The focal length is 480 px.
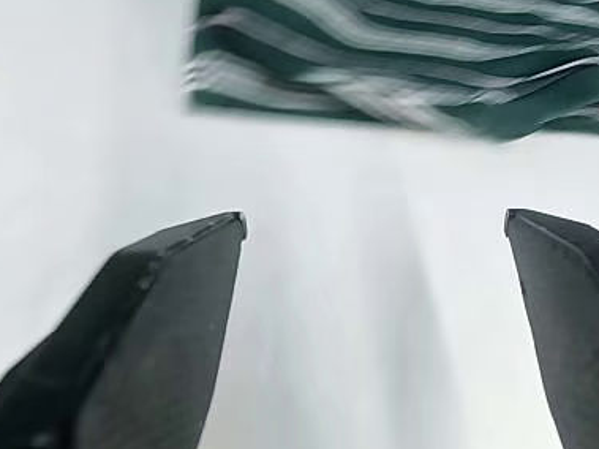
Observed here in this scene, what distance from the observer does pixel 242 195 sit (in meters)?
0.160

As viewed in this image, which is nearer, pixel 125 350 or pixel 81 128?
pixel 125 350

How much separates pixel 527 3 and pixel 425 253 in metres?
0.181

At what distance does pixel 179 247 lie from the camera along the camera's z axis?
0.246ft

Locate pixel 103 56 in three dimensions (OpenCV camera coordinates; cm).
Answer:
(-6.8, -6.0, 17.9)

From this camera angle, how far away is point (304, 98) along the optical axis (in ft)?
0.602

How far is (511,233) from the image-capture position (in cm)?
9.5

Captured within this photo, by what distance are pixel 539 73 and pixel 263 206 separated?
0.154 metres

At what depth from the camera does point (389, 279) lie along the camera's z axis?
152mm

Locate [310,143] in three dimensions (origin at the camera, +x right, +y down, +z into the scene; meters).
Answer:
(0.004, -0.030, 0.175)

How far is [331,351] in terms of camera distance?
0.138 m

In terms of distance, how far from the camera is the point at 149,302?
0.213ft

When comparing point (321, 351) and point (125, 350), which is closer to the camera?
point (125, 350)

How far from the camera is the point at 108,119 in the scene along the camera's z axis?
0.545 ft

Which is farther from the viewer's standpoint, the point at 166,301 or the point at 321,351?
the point at 321,351

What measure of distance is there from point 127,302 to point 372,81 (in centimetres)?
15.2

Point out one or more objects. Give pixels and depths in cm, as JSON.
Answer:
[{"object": "shirt", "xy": [482, 10], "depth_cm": 23.7}]

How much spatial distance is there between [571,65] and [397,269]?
0.152 m
